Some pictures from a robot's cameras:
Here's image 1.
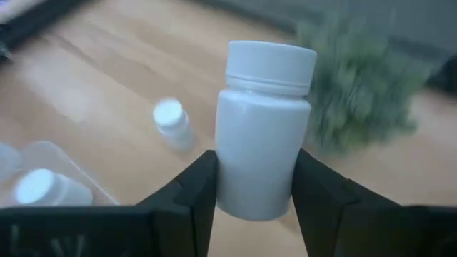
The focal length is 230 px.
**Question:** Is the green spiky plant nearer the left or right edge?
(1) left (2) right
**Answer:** (2) right

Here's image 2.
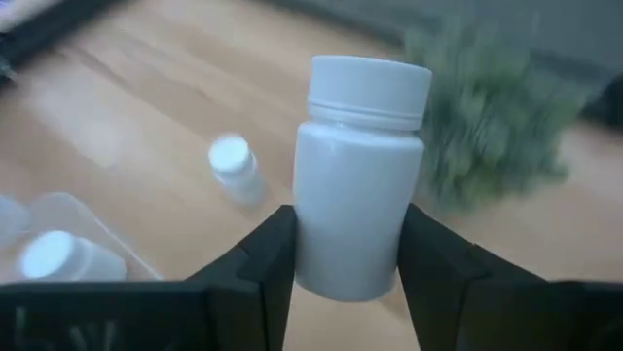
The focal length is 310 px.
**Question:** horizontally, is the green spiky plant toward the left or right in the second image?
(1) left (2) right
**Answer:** (2) right

